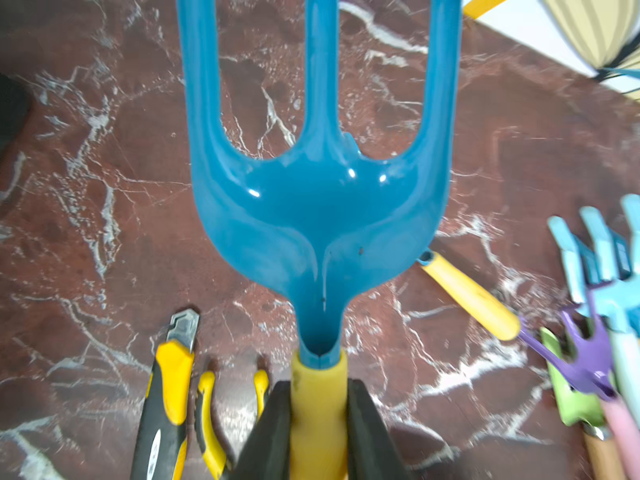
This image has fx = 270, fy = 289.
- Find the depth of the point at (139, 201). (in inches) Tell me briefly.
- Roughly 8.4 inches.
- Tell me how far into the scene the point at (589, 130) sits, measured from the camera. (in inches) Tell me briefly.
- 10.6 inches.
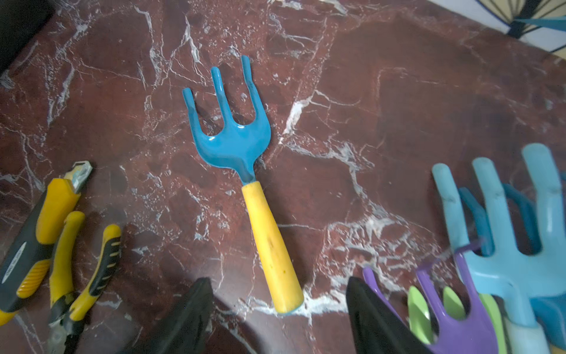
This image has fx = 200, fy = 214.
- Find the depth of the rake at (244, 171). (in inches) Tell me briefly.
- Roughly 7.2 inches.
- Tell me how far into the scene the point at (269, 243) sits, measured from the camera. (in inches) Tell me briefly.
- 6.4 inches.
